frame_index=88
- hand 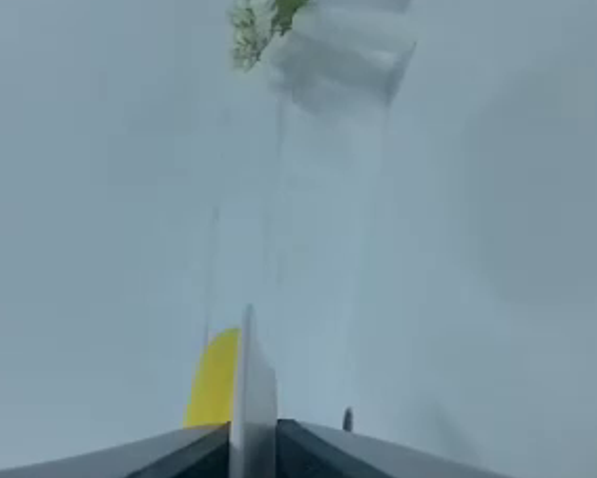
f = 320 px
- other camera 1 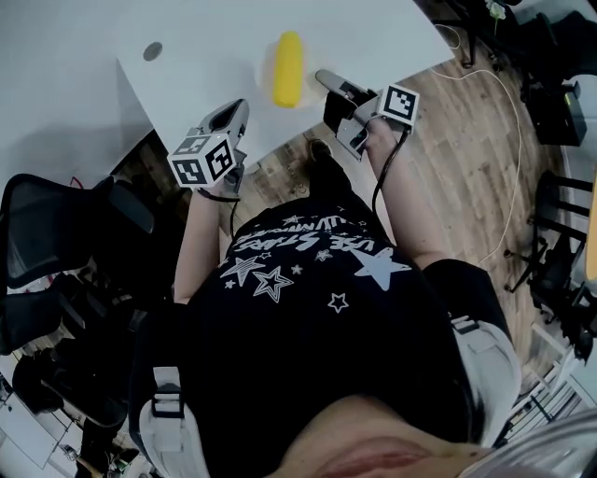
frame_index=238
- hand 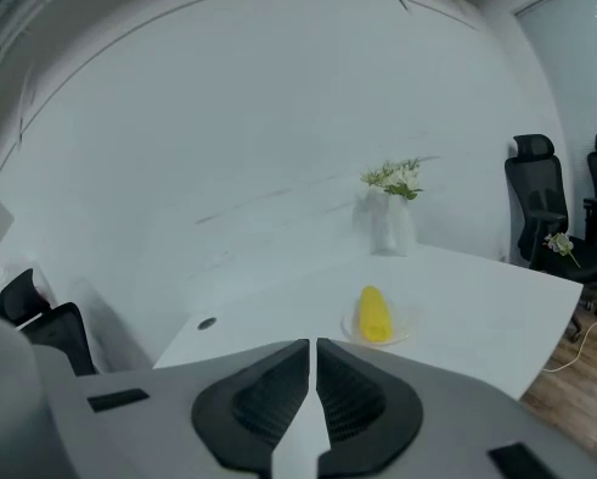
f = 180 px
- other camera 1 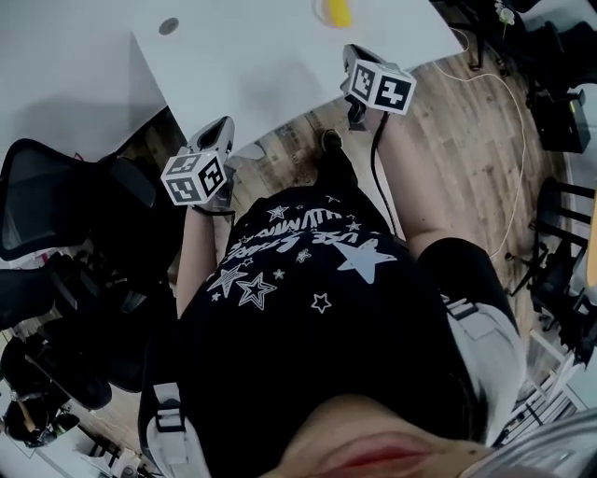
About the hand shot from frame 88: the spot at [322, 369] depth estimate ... 709 millimetres.
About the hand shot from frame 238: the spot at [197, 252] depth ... 669 millimetres.
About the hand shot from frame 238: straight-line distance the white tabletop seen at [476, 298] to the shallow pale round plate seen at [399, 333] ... 184 millimetres.
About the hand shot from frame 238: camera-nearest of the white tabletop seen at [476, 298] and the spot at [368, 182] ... The white tabletop seen at [476, 298].
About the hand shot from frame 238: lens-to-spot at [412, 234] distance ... 575 millimetres.
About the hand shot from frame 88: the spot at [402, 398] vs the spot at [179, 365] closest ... The spot at [402, 398].
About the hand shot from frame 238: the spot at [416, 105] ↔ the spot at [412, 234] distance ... 658 millimetres.
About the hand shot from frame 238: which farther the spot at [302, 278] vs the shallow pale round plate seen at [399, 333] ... The spot at [302, 278].
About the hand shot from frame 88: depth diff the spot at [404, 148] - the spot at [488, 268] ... 271 millimetres.
